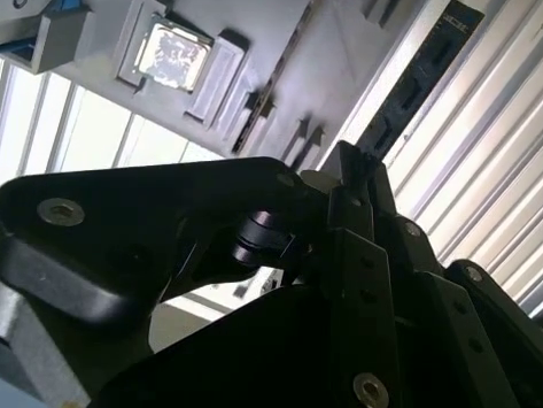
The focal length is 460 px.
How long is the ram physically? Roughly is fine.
Around 53mm
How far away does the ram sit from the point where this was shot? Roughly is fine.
Around 136mm
